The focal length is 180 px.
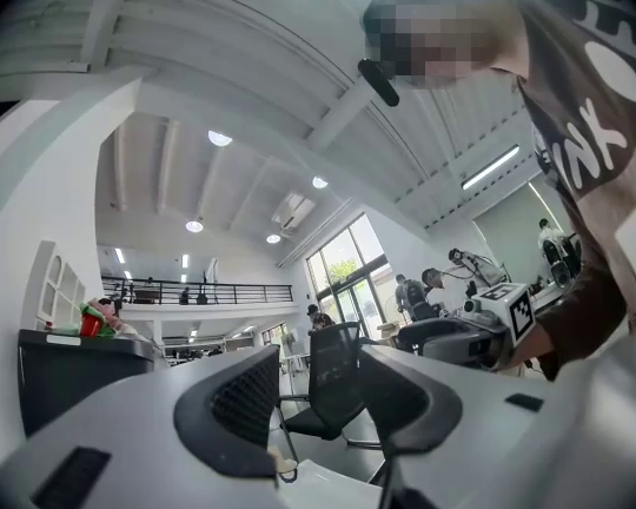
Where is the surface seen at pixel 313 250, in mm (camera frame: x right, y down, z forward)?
(-169, -172, 7303)

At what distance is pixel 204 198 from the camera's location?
519.3cm

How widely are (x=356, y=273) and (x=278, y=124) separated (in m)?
5.27

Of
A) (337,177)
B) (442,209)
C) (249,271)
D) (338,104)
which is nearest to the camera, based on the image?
(338,104)

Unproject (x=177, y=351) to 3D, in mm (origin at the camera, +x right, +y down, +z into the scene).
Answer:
(-4425, 3010, 4280)

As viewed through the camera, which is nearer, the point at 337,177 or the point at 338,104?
the point at 338,104

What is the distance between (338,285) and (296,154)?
5522 millimetres

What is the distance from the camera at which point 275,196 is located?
591.1 cm

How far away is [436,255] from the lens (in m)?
3.94

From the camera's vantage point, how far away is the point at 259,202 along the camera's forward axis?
5.96 metres

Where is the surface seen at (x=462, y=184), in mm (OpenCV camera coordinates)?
(2290, -1139, 2287)

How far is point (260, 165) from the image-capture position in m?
4.85

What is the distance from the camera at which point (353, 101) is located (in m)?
1.19

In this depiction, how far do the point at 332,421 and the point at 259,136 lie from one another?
190.5 cm

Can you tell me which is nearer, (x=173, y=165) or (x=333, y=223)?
(x=173, y=165)

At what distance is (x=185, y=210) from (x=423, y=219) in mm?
7505

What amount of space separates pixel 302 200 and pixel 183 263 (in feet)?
18.21

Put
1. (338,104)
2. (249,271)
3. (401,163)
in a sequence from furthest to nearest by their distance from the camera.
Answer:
(249,271) → (401,163) → (338,104)

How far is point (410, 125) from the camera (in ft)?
5.23

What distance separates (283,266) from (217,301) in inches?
128.17

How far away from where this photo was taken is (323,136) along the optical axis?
143.3cm

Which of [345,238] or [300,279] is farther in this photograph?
[300,279]

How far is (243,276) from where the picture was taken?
6.73 metres
